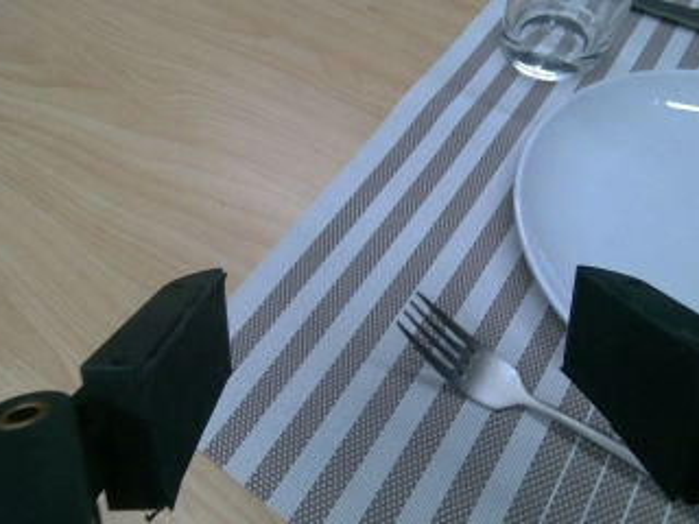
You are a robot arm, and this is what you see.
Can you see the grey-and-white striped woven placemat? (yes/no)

Yes

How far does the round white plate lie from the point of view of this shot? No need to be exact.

In camera coordinates, the round white plate has a depth of 24 centimetres.

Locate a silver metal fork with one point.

[475, 365]

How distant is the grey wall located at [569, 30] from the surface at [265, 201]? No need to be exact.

I can't find the grey wall in this picture.

